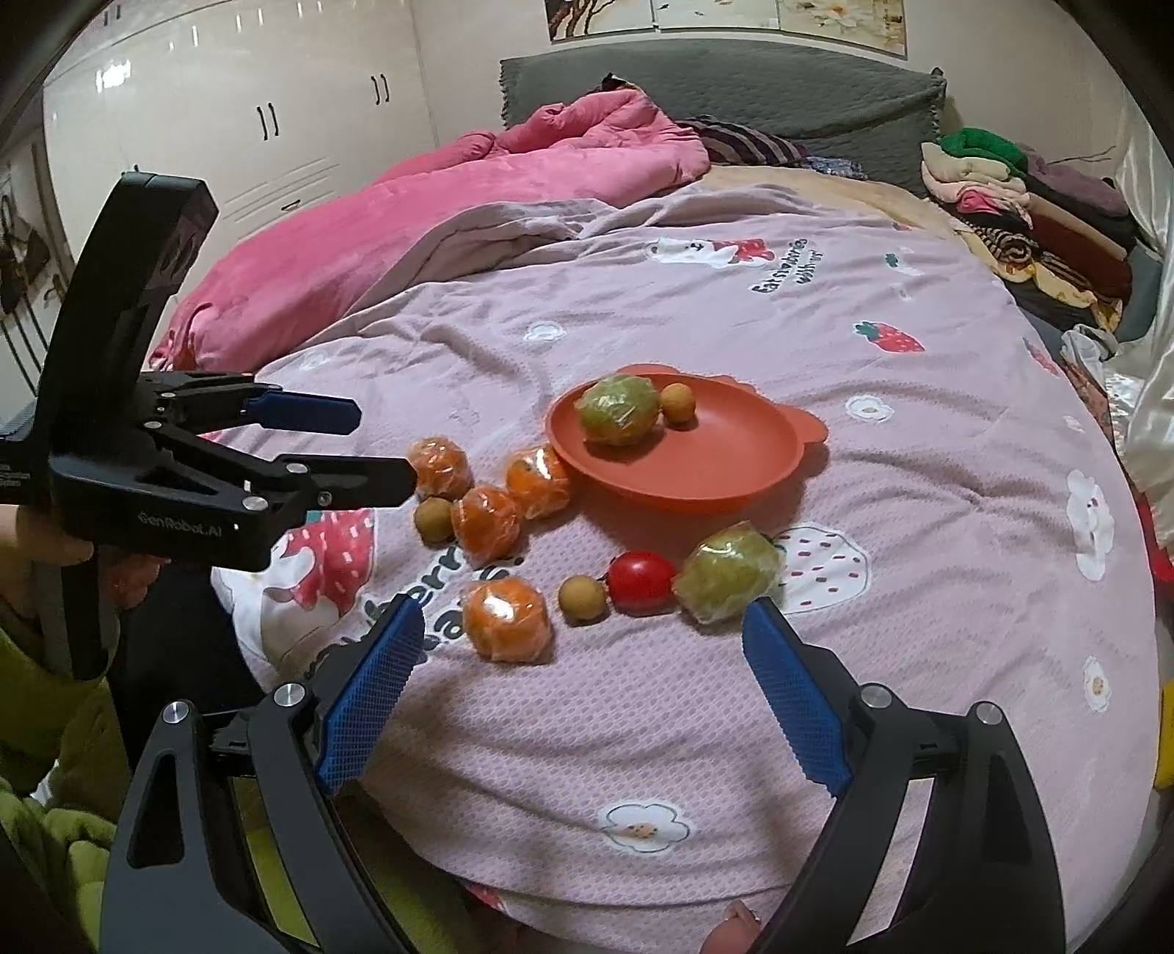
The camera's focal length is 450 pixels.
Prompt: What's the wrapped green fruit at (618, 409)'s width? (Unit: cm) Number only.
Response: 5.3

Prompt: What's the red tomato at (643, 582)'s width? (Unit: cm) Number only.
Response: 3.3

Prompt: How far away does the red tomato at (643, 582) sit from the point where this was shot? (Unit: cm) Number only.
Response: 20.8

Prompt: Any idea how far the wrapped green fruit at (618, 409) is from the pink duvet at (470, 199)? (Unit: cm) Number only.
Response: 48.1

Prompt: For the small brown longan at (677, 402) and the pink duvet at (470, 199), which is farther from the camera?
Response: pink duvet

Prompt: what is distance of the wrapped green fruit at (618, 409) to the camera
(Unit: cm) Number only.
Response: 26.3

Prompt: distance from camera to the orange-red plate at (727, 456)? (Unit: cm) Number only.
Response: 26.3

